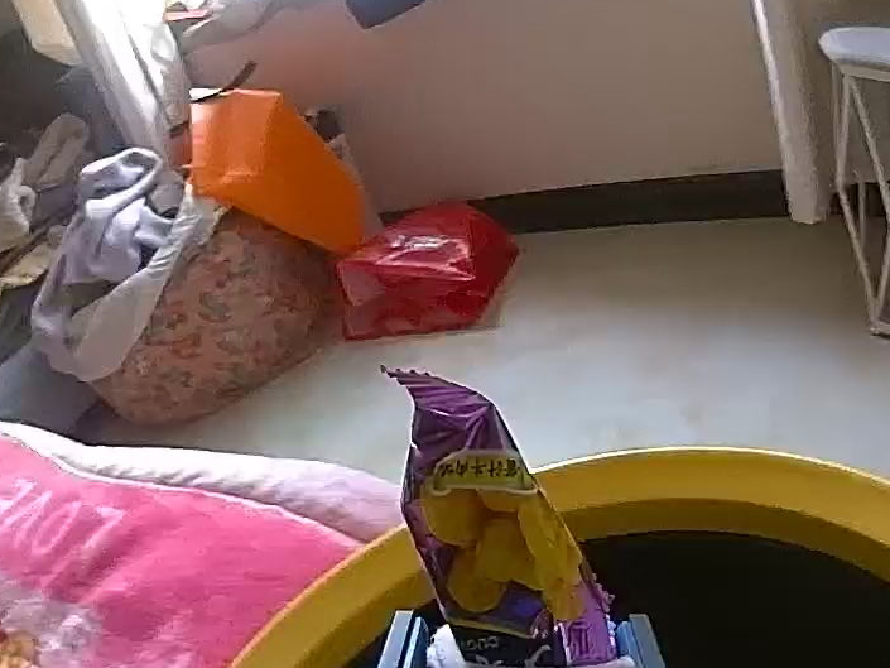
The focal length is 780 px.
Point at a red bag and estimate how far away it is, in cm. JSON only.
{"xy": [432, 270], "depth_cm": 143.3}
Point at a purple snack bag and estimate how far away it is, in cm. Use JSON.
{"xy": [523, 601], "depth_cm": 10.0}
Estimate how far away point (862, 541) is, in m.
0.206
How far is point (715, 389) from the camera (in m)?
1.080
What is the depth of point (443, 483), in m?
0.099
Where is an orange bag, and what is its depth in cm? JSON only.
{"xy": [256, 157], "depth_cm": 136.3}
